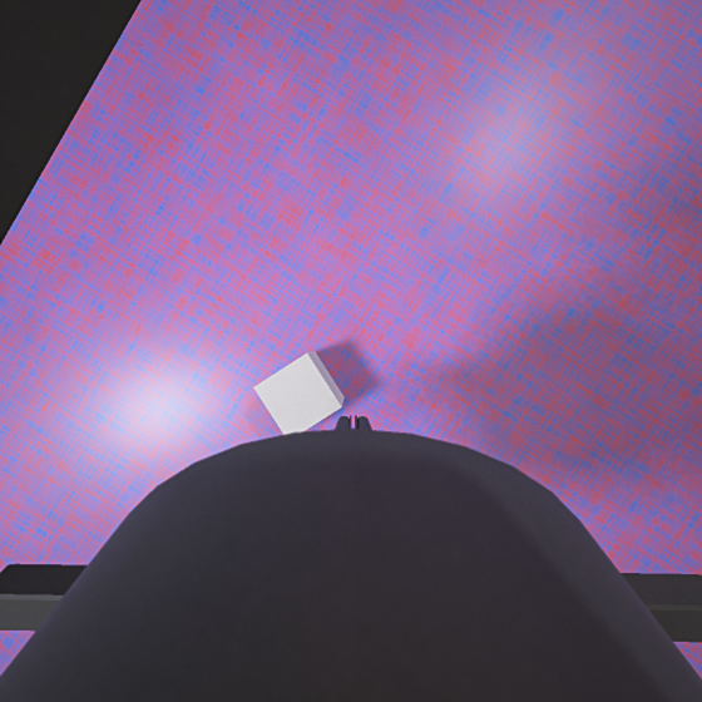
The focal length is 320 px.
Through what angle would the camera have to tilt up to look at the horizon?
88°

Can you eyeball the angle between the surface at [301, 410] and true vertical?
90°

